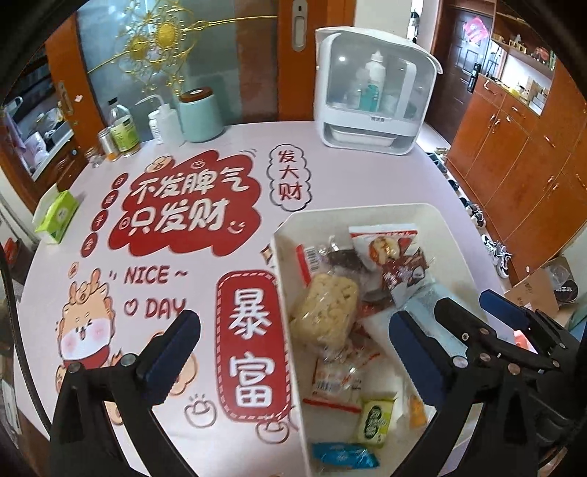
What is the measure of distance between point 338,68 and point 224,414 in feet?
1.96

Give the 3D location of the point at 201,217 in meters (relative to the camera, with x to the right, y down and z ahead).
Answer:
(-0.159, -0.054, 0.373)

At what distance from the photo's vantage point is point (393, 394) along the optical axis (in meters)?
0.22

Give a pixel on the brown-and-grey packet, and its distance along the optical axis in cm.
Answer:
(403,275), 24.1 cm

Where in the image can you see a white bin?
(280, 257)

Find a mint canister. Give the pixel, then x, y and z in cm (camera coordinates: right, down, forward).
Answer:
[200, 113], at (-22.4, -33.0, 44.8)

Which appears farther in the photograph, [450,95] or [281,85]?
[450,95]

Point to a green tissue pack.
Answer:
(59, 217)

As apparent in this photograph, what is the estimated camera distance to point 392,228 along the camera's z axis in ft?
0.89

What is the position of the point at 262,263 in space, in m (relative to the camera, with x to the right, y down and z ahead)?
(-0.042, 0.022, 0.327)

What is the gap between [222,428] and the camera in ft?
0.65

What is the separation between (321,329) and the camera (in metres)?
0.21

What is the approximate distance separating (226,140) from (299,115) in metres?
0.23

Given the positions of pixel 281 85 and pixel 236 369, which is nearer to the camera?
pixel 236 369

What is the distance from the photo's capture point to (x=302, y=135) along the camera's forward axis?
0.53 metres

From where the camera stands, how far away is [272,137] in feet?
1.71

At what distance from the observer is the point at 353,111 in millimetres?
393

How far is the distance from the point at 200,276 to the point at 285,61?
0.56 meters

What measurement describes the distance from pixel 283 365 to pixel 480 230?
181.0cm

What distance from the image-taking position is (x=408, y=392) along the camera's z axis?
0.691 ft
